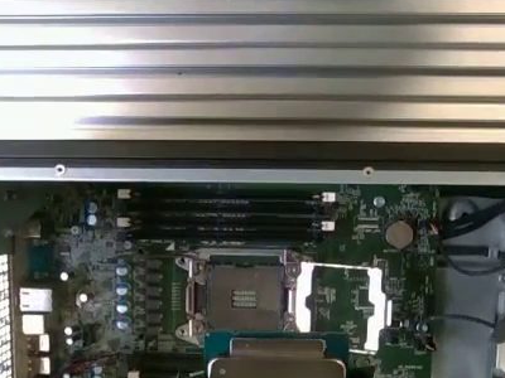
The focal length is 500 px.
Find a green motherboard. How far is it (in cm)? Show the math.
Pixel: (119, 251)
Opposite edges: (53, 315), (431, 311)
Span in pixels = √((431 - 53)² + (315 - 311)²) = 378 px
Actual span ≈ 28.7 cm
Depth = focal length · actual span / span in pixels = 500 · 28.7 / 378 = 38.0 cm
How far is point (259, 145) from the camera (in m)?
0.221
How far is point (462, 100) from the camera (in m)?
0.380
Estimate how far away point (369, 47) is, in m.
0.379
